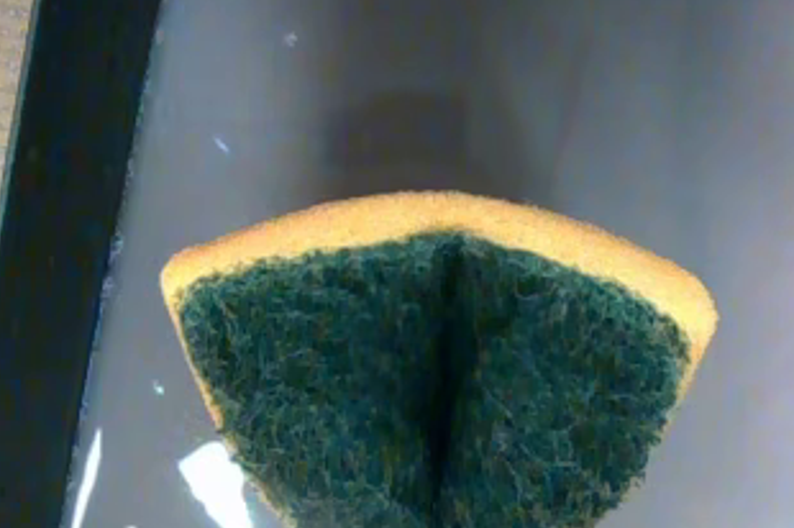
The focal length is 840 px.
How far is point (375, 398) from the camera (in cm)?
8.6
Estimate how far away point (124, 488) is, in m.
0.181
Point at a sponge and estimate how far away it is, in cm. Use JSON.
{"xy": [444, 344], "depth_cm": 8.9}
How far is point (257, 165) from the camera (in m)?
0.173
